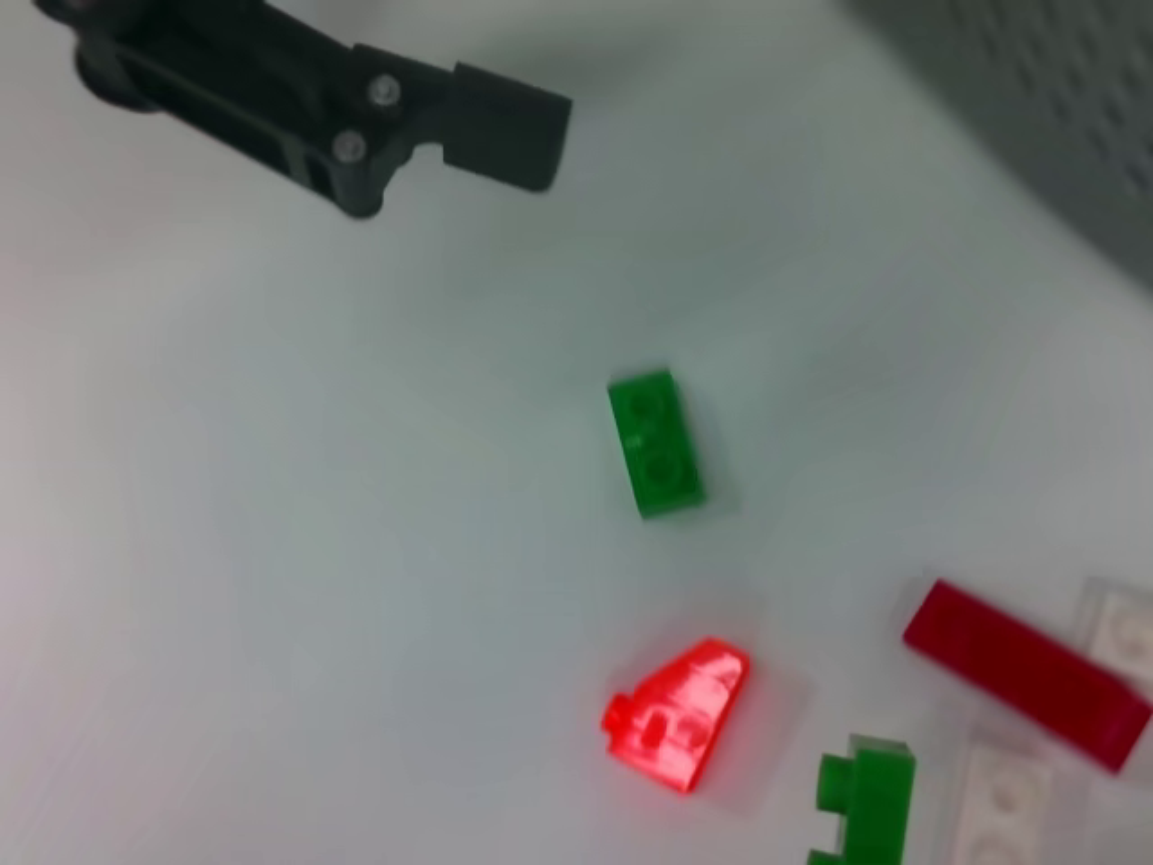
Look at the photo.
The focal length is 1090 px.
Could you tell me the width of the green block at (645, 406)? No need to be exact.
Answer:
16 millimeters
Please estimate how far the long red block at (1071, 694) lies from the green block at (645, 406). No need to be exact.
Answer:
107 millimeters
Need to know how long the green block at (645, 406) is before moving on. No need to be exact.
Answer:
32 millimeters
